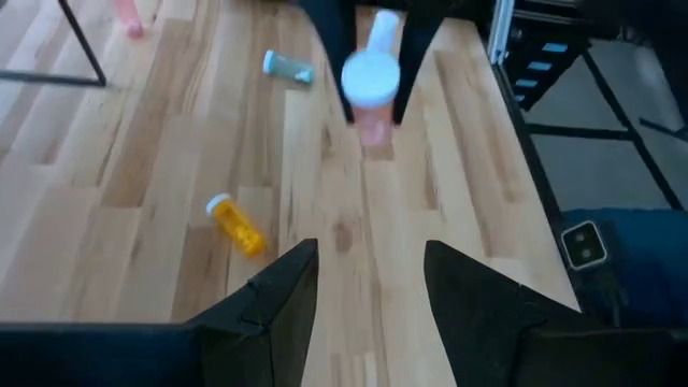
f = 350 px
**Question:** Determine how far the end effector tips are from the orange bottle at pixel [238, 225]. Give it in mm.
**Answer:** Approximately 244 mm

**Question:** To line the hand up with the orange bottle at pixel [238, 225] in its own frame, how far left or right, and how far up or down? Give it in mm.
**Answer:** Left: 112 mm, down: 82 mm

